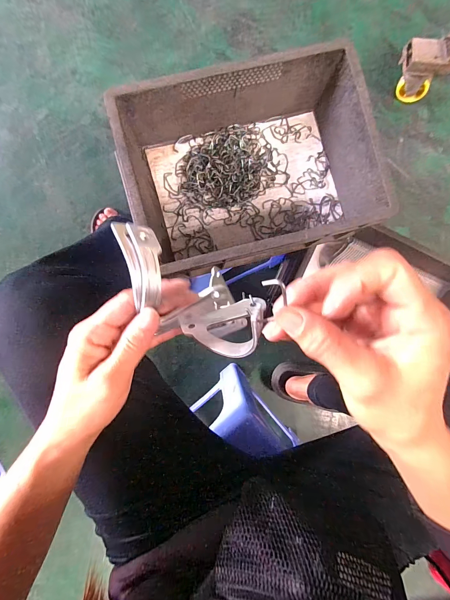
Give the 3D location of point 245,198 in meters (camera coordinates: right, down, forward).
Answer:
(0.035, -0.170, 0.474)

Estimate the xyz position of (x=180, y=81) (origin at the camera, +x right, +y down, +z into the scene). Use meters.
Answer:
(-0.057, -0.278, 0.362)

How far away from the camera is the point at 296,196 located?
481mm

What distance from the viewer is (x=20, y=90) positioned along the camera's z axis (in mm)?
698

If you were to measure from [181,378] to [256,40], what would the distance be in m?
0.909

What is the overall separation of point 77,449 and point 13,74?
0.923 metres

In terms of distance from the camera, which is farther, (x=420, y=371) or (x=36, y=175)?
(x=36, y=175)

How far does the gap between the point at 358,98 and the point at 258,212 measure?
0.198 metres

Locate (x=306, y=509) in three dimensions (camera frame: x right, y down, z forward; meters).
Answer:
(0.100, 0.257, 0.349)

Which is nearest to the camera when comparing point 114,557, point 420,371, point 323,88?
point 420,371

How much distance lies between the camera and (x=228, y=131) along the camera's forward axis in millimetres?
464

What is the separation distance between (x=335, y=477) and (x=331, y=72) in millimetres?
558

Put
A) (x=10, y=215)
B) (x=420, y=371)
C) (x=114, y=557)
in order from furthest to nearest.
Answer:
(x=10, y=215) → (x=114, y=557) → (x=420, y=371)

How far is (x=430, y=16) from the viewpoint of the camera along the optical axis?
75.2 cm

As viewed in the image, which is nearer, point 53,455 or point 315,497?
point 53,455

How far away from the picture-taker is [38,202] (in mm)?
693

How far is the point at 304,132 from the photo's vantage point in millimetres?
482

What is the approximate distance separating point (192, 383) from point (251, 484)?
1.115ft

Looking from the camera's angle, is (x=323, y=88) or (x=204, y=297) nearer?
(x=204, y=297)

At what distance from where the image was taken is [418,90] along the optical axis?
72.1 cm

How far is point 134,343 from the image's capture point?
190 mm

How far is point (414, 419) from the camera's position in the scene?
0.144 metres

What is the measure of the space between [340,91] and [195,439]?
54.3 cm
